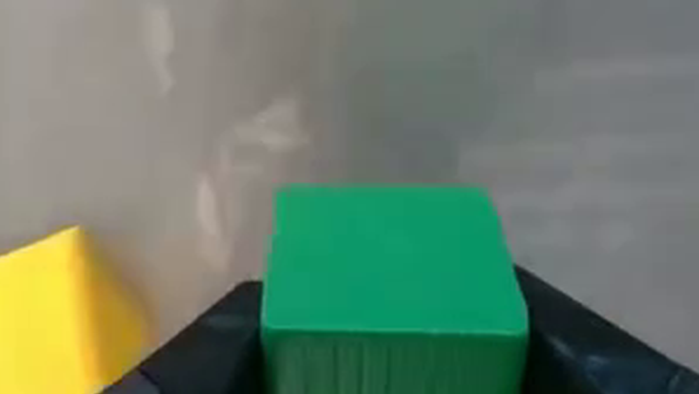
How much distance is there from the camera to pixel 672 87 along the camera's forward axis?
0.132 m

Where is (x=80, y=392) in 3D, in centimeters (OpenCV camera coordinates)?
(-5.2, 3.8, 14.4)

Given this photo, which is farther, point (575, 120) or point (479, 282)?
point (575, 120)

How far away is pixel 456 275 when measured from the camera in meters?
0.095

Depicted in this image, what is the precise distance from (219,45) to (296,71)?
0.014m

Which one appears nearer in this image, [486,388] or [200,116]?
[486,388]

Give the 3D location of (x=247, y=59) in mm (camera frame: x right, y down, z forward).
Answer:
(-18, -24, 133)

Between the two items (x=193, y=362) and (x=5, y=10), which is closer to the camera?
(x=193, y=362)

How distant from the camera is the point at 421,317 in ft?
0.289

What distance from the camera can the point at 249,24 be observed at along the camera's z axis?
0.423 feet

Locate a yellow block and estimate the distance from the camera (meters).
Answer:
[43, 322], 0.150 meters

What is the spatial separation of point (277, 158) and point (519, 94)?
0.148 ft

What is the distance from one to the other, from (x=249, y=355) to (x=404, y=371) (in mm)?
20

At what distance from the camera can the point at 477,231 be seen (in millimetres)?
104

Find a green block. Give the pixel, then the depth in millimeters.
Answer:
[388,322], 87 millimeters

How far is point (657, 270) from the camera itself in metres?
0.153

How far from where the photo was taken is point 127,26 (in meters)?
0.130

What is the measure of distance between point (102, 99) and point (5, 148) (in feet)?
0.082

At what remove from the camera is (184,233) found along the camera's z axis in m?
0.155
